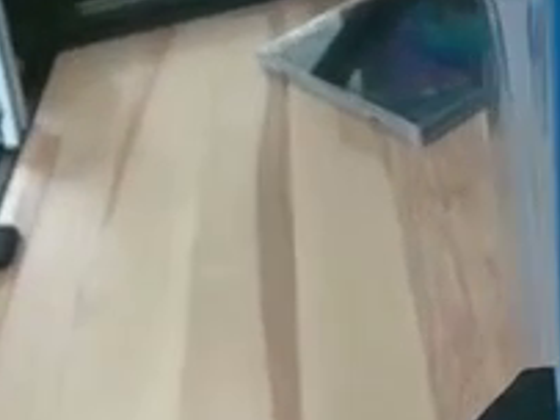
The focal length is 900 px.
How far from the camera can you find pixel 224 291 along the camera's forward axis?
37.0 cm

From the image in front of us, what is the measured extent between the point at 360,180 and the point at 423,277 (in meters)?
0.076

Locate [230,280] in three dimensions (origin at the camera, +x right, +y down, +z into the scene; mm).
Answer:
(-18, 28, 374)

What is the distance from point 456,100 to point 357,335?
0.148 meters

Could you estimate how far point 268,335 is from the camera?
0.341m

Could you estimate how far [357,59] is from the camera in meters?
0.484

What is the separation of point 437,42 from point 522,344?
0.222m

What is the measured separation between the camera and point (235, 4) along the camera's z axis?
59.0cm

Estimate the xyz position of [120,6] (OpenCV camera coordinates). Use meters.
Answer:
(-0.092, -0.123, 0.600)

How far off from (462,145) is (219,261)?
0.383ft

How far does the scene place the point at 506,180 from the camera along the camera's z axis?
0.357 metres

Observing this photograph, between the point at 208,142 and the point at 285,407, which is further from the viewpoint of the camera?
the point at 208,142

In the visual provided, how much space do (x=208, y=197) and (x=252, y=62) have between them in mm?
127

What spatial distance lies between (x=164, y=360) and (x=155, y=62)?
255 mm

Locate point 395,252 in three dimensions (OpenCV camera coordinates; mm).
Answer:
(46, 17, 356)

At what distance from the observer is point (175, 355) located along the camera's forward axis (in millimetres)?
349

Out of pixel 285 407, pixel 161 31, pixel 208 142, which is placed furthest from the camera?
pixel 161 31

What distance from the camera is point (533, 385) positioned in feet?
0.314

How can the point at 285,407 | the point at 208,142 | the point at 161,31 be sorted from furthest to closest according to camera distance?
the point at 161,31 → the point at 208,142 → the point at 285,407

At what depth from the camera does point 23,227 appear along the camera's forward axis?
0.453m

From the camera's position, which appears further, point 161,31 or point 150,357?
point 161,31

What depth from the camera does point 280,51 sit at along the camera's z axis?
20.45 inches
